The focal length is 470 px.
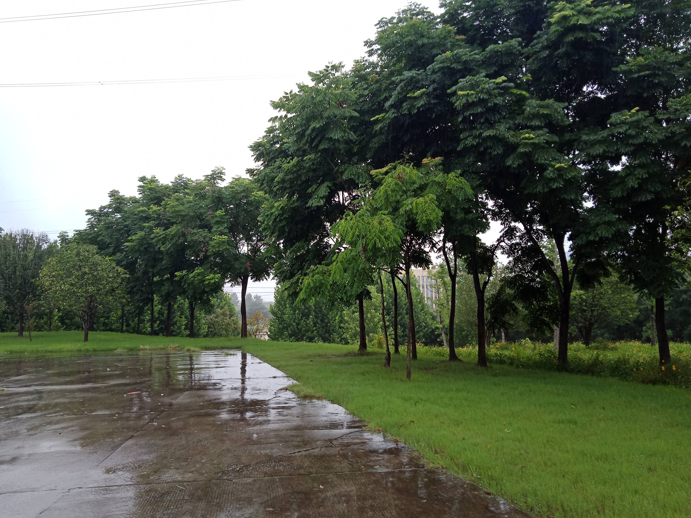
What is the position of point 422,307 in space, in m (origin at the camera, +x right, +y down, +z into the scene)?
(9.60, 5.97, 58.06)

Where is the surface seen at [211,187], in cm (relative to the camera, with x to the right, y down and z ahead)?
(-907, -482, 3153)

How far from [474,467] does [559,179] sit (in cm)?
801

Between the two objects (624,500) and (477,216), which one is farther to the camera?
(477,216)

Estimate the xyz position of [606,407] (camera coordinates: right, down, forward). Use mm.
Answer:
(4703, 2670, 8437)

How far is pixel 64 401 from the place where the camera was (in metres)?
9.70

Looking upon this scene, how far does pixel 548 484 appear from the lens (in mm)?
4511

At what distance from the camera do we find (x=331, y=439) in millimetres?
6434

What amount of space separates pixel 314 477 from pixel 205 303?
2968 centimetres

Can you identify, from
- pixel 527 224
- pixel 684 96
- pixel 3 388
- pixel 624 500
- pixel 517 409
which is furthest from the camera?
pixel 527 224

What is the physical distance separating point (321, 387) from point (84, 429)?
5.12 meters

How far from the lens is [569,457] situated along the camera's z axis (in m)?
5.32

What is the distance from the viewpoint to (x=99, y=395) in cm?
1040

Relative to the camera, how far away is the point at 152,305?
133 feet

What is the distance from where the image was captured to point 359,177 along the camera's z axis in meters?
14.1

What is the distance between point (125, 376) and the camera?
13.9m

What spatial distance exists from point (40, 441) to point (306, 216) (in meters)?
11.7

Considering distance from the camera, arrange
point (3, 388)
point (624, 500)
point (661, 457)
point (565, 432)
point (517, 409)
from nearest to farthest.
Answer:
point (624, 500) → point (661, 457) → point (565, 432) → point (517, 409) → point (3, 388)

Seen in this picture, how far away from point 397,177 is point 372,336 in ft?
92.0

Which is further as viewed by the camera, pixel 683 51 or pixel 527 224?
pixel 527 224

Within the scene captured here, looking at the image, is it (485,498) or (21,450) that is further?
(21,450)

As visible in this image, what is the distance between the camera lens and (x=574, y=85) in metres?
13.4

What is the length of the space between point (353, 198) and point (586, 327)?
21443mm
